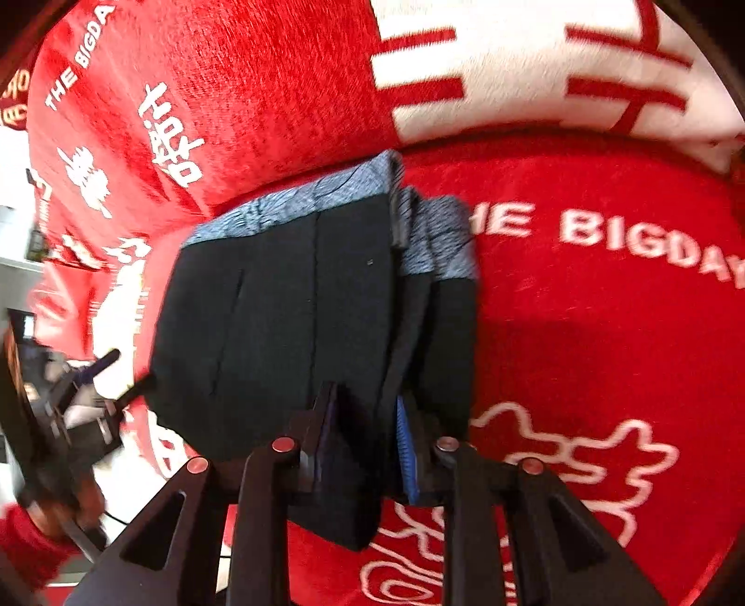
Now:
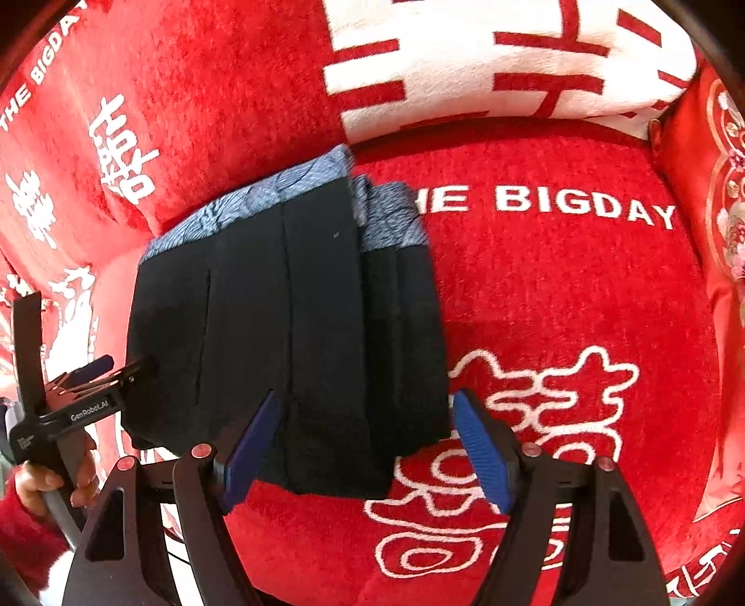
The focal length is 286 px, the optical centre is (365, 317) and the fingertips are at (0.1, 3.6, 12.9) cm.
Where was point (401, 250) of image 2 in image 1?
[441, 282]
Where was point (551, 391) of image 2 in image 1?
[577, 462]
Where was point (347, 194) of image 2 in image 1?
[387, 211]
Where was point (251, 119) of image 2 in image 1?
[295, 112]
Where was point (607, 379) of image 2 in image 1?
[639, 458]
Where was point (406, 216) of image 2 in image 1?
[454, 241]
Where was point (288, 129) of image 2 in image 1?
[335, 124]
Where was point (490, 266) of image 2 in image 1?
[544, 308]
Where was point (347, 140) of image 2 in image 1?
[400, 141]
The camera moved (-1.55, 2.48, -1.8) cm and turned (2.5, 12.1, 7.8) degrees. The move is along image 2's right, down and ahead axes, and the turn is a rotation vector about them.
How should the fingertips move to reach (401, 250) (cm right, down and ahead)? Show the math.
Match in image 1: (441, 282)
Lens distortion: small
Corrected for the turn = (441, 282) rotated by (-2.5, -12.1, -7.8) degrees = (374, 290)
Shift in y = 290 - 250 = 40 px
Pixels from centre = 290 - 317 = -27 px
Depth = (focal length · move down - pixels from centre · move ahead) / shift = (286 · 2.48 - (-27) · (-1.8)) / 40 = (709.28 - 48.6) / 40 = 660.68 / 40 = 16.5 cm
Right of the camera = (x - centre x) · depth / focal length = (401 - 365) · 16.5 / 286 = 2.1 cm
Down from the camera = (y - centre y) · depth / focal length = (250 - 317) · 16.5 / 286 = -3.9 cm
Offset = (right, down, depth) - fingertips = (2.1, -3.9, 16.5) - (0.1, 3.6, 12.9) = (2.0, -7.5, 3.6) cm
Between the fingers? no
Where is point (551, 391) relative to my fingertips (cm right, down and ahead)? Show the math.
Match in image 1: (577, 462)
Lens distortion: too large to triangulate
Depth by eye ≈ 15.4 cm
Right of the camera ≈ 12.2 cm
Down from the camera ≈ 4.9 cm
Offset = (right, down, depth) - fingertips = (12.2, 4.9, 15.4) - (0.1, 3.6, 12.9) = (12.1, 1.3, 2.5) cm
Between the fingers? no
